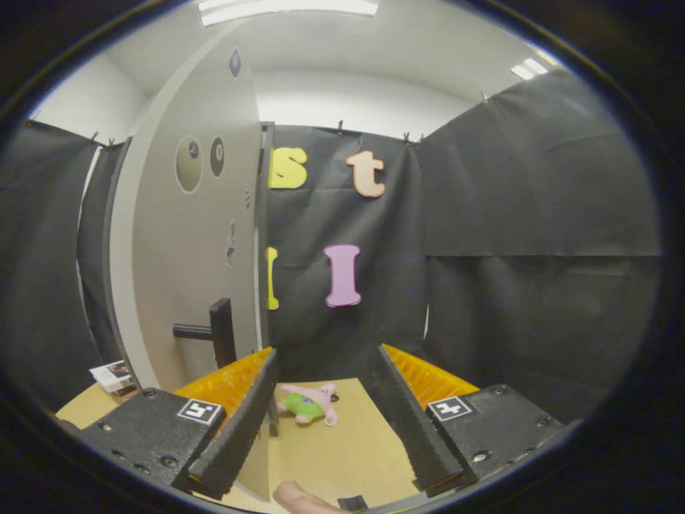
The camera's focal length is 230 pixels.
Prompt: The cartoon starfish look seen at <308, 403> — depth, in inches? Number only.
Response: 21

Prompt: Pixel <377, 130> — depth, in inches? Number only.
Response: 42

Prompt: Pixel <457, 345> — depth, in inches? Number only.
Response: 33

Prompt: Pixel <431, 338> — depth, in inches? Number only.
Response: 39

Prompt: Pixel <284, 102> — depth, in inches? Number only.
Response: 39

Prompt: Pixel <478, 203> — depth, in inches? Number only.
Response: 29

